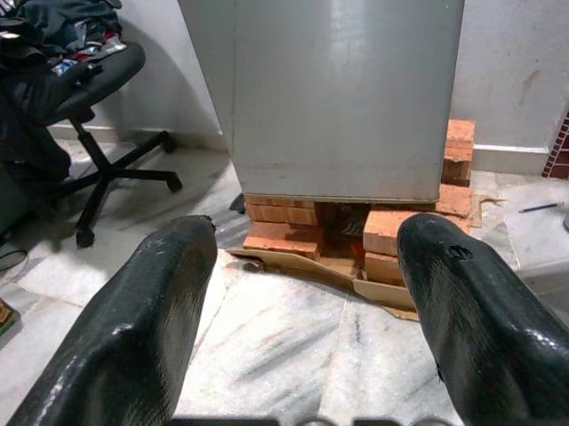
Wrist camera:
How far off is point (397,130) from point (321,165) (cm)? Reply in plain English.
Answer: The actual distance between point (321,165) and point (397,130) is close to 17.3 centimetres.
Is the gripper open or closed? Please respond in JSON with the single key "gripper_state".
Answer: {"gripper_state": "open"}
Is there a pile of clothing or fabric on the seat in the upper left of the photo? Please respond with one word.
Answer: Yes
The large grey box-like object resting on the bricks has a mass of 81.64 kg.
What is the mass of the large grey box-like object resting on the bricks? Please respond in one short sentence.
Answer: The large grey box-like object has a mass of 81.64 kg.
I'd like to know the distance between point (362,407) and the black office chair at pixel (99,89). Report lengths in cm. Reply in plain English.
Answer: The 3D distance between point (362,407) and the black office chair at pixel (99,89) comes to 106.2 centimetres.
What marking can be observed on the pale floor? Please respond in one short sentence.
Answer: The pale floor has grey, marble-like streaks.
